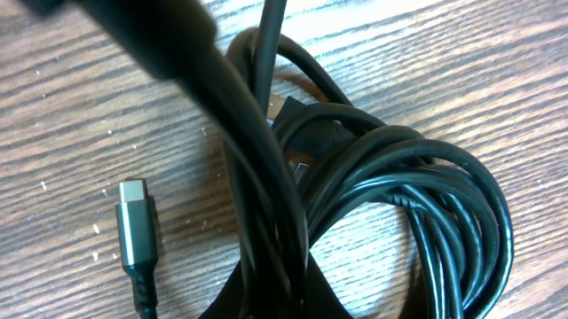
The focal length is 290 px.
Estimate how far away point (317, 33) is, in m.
0.10
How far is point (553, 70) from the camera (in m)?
0.11
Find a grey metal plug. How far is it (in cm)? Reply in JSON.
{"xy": [134, 231], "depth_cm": 10.1}
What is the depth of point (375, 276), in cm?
11.6
